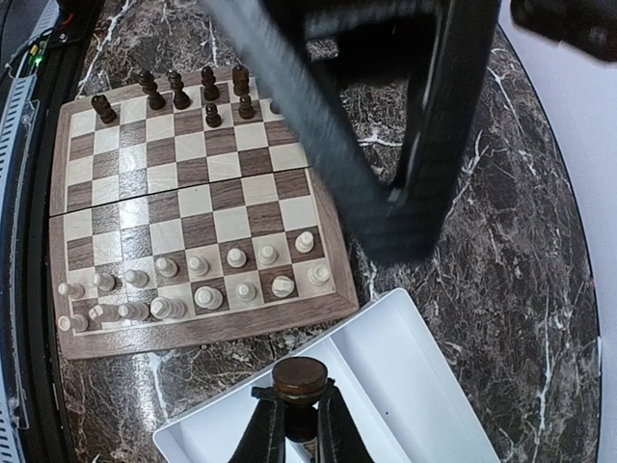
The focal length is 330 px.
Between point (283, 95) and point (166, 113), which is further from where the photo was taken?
point (166, 113)

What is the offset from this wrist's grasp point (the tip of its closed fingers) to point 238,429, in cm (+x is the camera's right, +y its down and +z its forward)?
(-5.8, 13.4, 17.6)

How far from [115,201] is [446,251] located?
1.144 ft

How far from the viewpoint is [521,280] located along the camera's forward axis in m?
0.34

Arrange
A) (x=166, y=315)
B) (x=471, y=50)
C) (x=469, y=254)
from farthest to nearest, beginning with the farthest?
(x=469, y=254) → (x=166, y=315) → (x=471, y=50)

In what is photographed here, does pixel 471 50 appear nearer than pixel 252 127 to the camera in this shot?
Yes

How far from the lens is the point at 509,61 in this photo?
1.459 ft

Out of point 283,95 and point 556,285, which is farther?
point 556,285

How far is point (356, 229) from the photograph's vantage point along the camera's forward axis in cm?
7.9

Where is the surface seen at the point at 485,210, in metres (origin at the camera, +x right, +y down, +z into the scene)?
(0.227, -0.026, 0.360)

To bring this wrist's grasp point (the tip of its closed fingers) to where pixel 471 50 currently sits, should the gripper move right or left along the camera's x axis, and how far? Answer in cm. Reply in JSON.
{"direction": "right", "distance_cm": 3.6}

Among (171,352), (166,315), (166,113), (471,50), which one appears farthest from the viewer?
(166,113)

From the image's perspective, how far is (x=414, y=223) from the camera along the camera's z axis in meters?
0.07

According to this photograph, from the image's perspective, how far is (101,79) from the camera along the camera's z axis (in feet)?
1.12

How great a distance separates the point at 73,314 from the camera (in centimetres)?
25.3

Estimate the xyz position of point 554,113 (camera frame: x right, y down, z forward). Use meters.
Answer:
(0.437, -0.203, 0.423)

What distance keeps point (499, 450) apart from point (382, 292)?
263 mm

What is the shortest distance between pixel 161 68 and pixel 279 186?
0.23 metres

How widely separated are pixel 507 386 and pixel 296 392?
367 mm

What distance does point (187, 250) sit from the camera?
282mm

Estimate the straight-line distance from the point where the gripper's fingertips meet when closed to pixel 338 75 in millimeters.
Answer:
117

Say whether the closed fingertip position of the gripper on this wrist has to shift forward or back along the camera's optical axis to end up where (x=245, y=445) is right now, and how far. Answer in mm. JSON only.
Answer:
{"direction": "back", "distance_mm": 31}

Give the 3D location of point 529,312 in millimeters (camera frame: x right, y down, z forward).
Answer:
(288, 100, 336)

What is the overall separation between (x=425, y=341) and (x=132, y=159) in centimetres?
34.4

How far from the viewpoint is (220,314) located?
273 millimetres

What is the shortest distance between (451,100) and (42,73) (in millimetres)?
521

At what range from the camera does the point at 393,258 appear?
3.13 inches
